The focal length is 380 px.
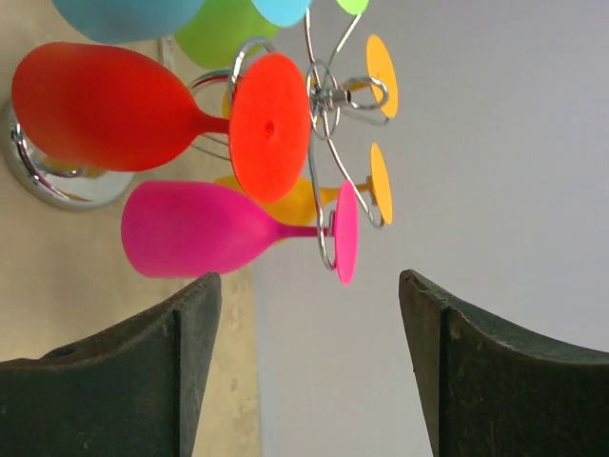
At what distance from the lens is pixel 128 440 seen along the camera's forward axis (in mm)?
75

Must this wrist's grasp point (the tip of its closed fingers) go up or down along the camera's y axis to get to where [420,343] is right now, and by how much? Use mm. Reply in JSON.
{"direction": "down", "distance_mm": 20}

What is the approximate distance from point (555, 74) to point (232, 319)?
0.629m

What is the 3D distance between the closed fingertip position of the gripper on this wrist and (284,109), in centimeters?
9.8

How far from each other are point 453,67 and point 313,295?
444mm

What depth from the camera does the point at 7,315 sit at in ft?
1.218

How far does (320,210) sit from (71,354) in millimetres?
192

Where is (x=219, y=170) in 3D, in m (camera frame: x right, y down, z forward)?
(-0.159, -0.109, 0.650)

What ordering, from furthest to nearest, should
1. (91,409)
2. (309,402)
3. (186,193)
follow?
(309,402), (186,193), (91,409)

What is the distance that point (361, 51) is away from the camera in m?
0.615

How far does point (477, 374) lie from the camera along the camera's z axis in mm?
79

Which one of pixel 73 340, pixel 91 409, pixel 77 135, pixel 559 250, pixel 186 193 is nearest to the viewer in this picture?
pixel 91 409

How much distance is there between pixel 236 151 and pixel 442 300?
0.357ft

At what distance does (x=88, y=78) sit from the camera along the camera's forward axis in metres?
0.208

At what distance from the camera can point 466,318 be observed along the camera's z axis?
91 millimetres

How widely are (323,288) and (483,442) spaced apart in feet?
2.010

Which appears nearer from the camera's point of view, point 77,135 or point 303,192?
point 77,135

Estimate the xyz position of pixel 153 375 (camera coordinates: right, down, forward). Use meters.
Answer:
(-0.036, 0.032, 0.085)

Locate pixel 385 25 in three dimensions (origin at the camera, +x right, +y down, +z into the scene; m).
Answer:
(0.120, -0.333, 0.592)

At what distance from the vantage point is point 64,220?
1.378 ft

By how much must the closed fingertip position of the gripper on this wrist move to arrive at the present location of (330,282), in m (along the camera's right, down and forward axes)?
(0.037, 0.073, 0.531)

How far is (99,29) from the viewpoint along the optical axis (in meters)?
0.267

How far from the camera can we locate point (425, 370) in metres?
0.116

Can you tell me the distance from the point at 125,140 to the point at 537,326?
58.6 centimetres

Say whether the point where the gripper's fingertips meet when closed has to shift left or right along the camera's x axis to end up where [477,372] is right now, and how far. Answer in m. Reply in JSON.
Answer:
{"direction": "right", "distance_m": 0.037}

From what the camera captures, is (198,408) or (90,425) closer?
(90,425)
